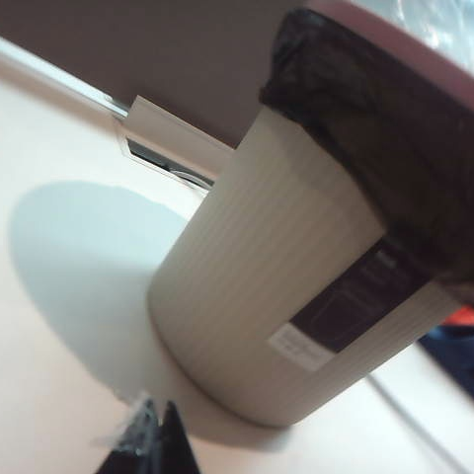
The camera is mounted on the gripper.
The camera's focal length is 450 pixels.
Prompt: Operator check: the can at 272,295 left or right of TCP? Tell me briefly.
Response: From what I can see, right.

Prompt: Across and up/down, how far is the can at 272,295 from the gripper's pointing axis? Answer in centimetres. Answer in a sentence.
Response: Shift 5.4 centimeters to the right and 9.7 centimeters down.

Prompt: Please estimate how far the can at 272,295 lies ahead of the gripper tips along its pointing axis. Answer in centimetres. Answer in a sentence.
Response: That'd be 17.6 centimeters.

